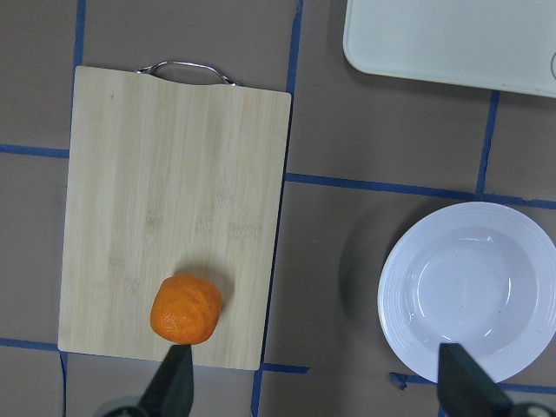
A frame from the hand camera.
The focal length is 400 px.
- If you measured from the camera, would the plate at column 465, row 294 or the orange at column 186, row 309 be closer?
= orange
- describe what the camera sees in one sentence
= A top-down view of a grey surface marked with blue lines, with a light wooden board carrying a round orange object, a white round dish, part of a white tray or board, and dark gripper fingers at the bottom edge.
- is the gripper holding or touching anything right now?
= No, the gripper looks open and empty.
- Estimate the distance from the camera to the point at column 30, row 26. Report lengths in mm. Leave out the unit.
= 450
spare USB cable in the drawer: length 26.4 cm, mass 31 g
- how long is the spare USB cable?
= The spare USB cable is 26.4 cm long.
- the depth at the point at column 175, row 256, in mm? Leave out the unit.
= 474
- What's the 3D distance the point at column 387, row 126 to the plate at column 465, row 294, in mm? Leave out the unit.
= 229
